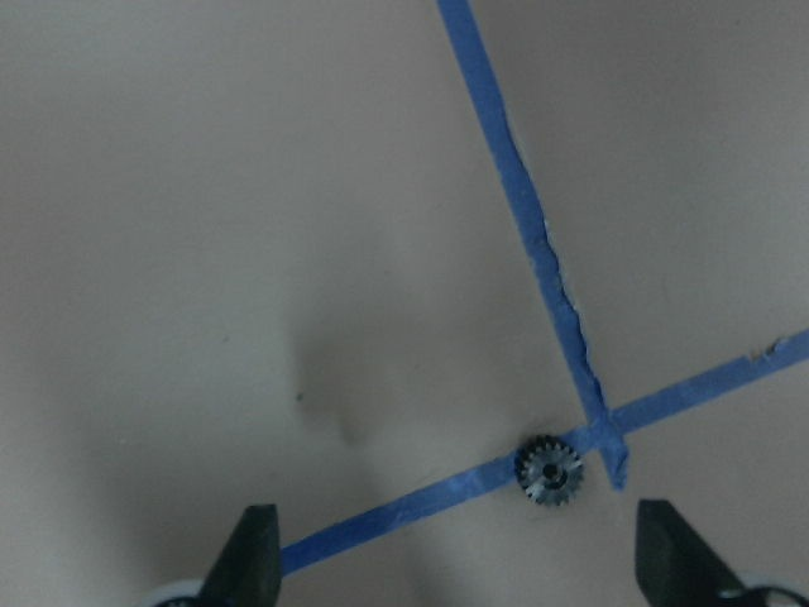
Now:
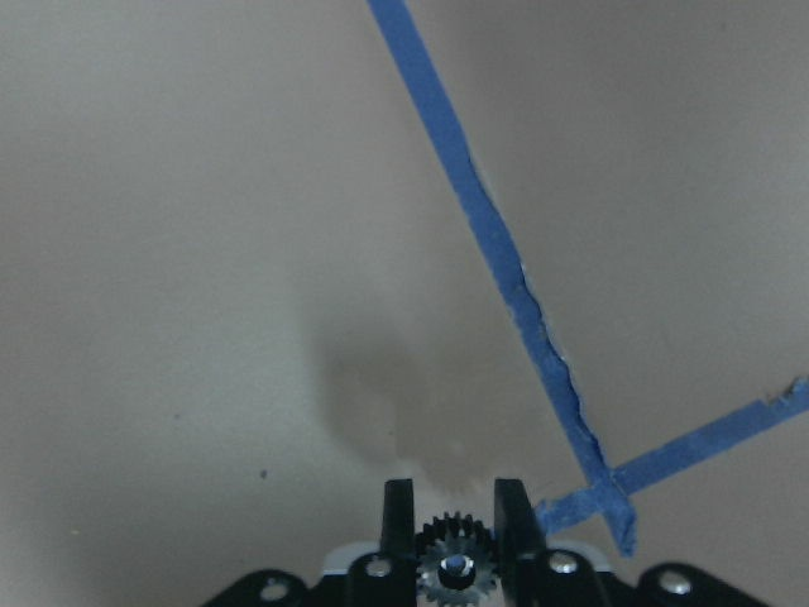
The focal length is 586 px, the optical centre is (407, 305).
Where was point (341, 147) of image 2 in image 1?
[391, 103]
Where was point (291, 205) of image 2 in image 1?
[342, 153]
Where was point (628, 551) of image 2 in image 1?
[619, 485]
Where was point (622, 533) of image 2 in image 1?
[615, 468]
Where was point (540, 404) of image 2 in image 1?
[551, 347]
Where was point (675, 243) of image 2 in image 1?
[681, 212]
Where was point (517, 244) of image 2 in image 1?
[542, 203]
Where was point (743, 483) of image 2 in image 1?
[725, 430]
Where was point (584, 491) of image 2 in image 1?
[584, 428]
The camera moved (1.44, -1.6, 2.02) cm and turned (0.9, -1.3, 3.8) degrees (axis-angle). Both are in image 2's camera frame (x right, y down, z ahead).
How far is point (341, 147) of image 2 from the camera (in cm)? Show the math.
Same point in image 1: (391, 103)
Lens distortion: small
Without the rotation = (391, 103) rotated by (-0.9, 1.3, -3.8) degrees = (391, 114)
Shift in x = 391 - 341 = 50 px
Pixels from centre = 391 - 407 = -16 px
Depth = (focal length · move right - pixels from centre · move ahead) / shift = (586 · 1.44 - (-16) · 2.02) / 50 = (843.84 - (-32.32)) / 50 = 876.16 / 50 = 17.5 cm
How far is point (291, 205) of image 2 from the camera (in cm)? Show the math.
Same point in image 1: (342, 153)
Lens distortion: small
Without the rotation = (342, 153) rotated by (-0.9, 1.3, -3.8) degrees = (346, 167)
Shift in x = 346 - 291 = 55 px
Pixels from centre = 346 - 407 = -61 px
Depth = (focal length · move right - pixels from centre · move ahead) / shift = (586 · 1.44 - (-61) · 2.02) / 55 = (843.84 - (-123.22)) / 55 = 967.06 / 55 = 17.6 cm
